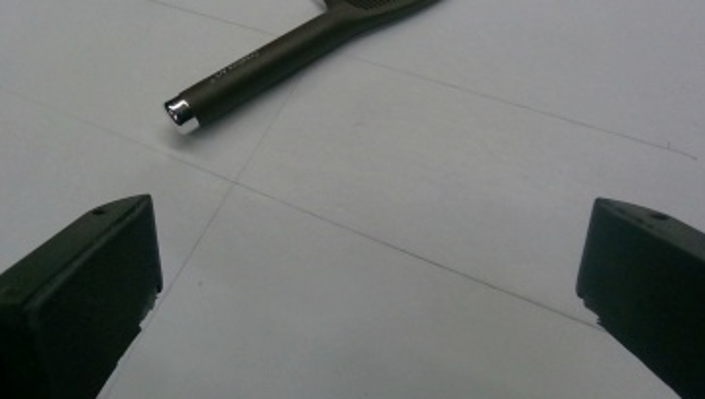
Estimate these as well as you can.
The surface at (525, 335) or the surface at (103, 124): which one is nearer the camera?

It looks like the surface at (525, 335) is nearer.

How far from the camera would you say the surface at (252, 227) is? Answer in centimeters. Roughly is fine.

Roughly 19cm from the viewpoint.

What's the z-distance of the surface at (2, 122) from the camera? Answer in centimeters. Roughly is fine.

The depth is 22cm.

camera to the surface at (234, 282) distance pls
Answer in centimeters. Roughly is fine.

Somewhere near 18cm.

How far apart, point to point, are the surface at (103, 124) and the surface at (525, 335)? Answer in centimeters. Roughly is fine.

~22cm

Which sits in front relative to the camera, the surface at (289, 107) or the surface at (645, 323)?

The surface at (645, 323) is the nearer one.

